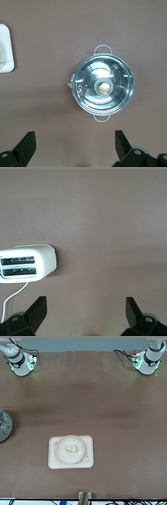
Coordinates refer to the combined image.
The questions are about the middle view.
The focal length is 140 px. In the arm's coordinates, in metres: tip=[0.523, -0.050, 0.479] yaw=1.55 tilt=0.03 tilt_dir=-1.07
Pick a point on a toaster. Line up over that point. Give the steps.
Toaster: at (22, 266)
Going straight down, the gripper lands at: (95, 256)
Offset right in the picture ≈ -0.278 m
Offset up in the picture ≈ -0.018 m
Picture right, in the arm's axes = (cos(yaw), sin(yaw)) = (cos(1.55), sin(1.55)) = (0.021, 1.000)
Picture up, in the arm's axes = (-sin(yaw), cos(yaw)) = (-1.000, 0.021)
Move = offset right · picture right + offset up · picture up = -0.278 · (0.021, 1.000) + (-0.018) · (-1.000, 0.021) = (0.012, -0.278) m
New position = tip + move = (0.523, -0.050) + (0.012, -0.278) = (0.535, -0.328) m
Distance to move = √(0.012² + (-0.278)²) = 0.278 m
Lined up before moving (within 0.02 m)? 0.278 ≥ 0.02, so no
